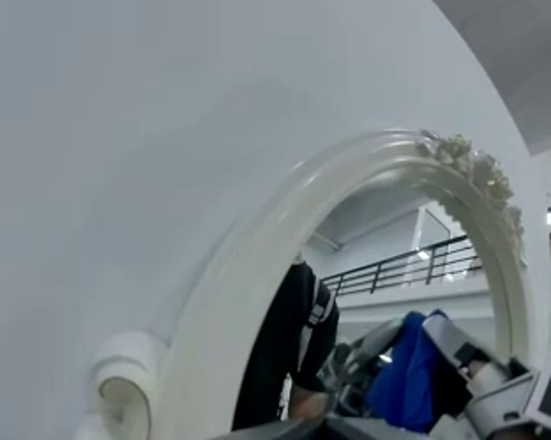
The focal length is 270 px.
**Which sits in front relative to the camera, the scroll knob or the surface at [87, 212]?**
the scroll knob

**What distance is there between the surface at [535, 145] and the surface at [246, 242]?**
approx. 418.9 centimeters

